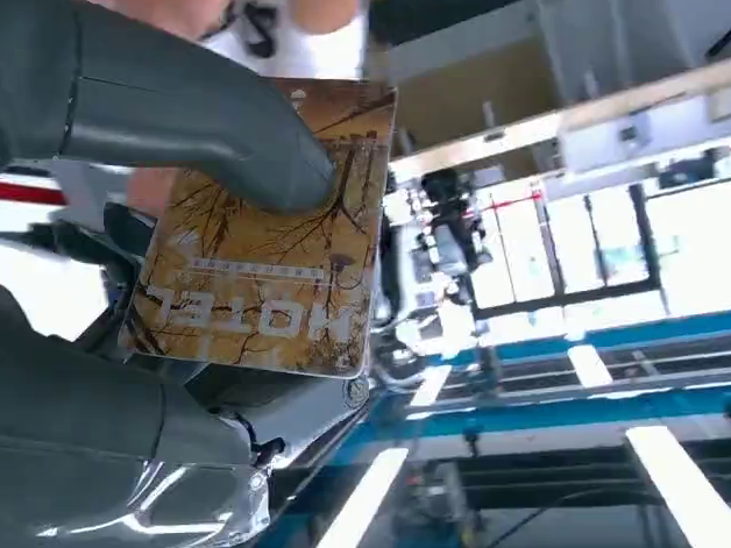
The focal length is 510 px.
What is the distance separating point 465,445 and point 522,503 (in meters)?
1.17

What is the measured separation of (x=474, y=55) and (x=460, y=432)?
3030 millimetres

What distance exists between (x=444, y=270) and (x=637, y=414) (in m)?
1.80

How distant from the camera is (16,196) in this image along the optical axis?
1.26 meters

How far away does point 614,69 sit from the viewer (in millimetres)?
2580

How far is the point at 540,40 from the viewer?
263.3 cm

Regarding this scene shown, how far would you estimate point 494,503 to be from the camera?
325.2cm

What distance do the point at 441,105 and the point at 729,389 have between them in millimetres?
2707

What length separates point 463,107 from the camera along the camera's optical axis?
2854 millimetres

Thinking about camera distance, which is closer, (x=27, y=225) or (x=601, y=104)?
(x=27, y=225)

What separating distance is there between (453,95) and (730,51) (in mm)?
1224

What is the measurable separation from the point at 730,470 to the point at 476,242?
229.1cm

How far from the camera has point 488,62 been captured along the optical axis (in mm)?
2817

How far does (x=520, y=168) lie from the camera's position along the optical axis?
15.676ft

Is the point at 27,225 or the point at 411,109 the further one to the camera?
the point at 411,109

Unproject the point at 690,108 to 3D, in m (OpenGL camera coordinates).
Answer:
(1.486, 0.760, -2.431)

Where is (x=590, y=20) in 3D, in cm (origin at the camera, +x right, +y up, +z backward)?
(111.2, 126.2, -259.1)

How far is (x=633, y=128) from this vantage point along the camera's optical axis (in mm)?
2544

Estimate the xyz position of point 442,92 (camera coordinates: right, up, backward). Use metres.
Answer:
(0.432, 1.032, -2.906)

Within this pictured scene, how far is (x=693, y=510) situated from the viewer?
232.5cm
